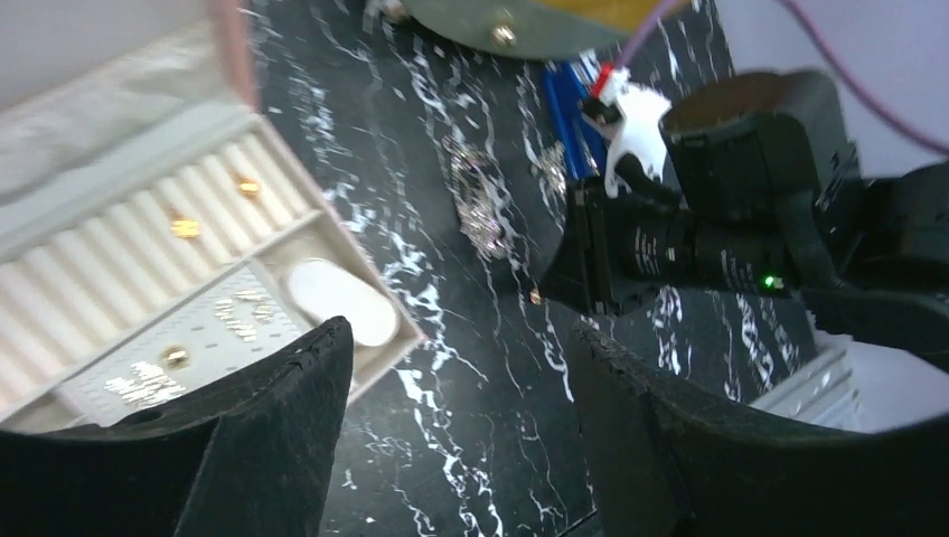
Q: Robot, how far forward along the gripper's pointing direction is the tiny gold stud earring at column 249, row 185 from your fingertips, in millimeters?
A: approximately 137 mm
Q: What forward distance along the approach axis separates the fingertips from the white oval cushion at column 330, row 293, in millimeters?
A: approximately 90 mm
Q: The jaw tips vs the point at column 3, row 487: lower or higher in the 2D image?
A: higher
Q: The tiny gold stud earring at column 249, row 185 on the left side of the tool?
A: yes
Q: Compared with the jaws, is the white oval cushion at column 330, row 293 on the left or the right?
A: left
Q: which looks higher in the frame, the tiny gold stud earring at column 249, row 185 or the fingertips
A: the tiny gold stud earring at column 249, row 185
